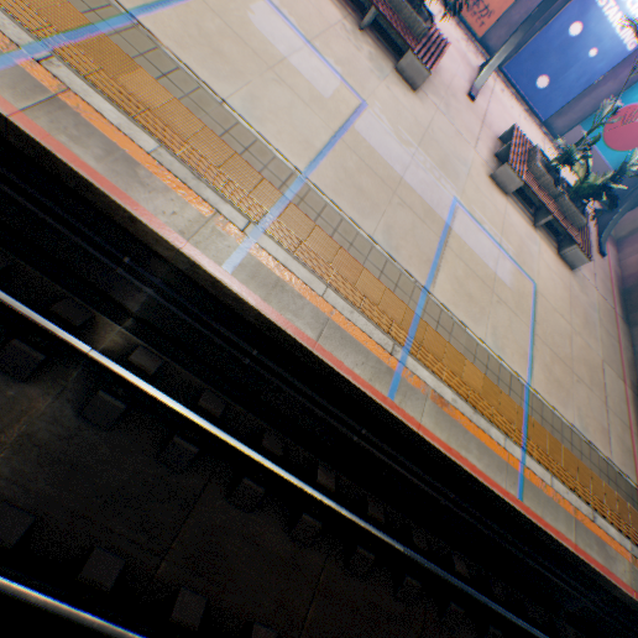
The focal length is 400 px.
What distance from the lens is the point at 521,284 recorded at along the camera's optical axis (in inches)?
362

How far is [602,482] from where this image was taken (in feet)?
25.9

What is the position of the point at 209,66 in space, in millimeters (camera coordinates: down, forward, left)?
(-3768, 6114, 1602)

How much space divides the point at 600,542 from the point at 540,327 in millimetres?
4475

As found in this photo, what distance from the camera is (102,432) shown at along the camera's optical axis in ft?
15.4

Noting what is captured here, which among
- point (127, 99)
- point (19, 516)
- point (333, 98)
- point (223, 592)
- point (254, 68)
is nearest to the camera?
point (19, 516)

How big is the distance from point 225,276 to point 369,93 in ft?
19.9

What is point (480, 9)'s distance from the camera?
13.5 metres

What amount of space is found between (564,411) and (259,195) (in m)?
7.54

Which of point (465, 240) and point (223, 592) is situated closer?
point (223, 592)

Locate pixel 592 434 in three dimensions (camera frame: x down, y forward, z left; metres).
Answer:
(2.59, 8.39, -6.16)

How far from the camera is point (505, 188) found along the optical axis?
10.5 meters

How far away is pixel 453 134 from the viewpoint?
33.7 feet

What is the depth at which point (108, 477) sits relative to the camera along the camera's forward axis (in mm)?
4546

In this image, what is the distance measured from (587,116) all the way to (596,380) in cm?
1071

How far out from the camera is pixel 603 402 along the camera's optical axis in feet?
30.6

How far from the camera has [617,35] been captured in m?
12.4

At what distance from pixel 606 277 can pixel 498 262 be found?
716cm

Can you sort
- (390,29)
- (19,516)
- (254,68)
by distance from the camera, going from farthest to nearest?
(390,29) → (254,68) → (19,516)

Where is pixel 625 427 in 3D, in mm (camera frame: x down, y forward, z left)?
(2756, 9472, -7815)

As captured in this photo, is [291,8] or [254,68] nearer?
[254,68]

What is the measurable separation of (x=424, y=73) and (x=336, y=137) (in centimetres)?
408

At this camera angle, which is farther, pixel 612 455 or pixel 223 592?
pixel 612 455
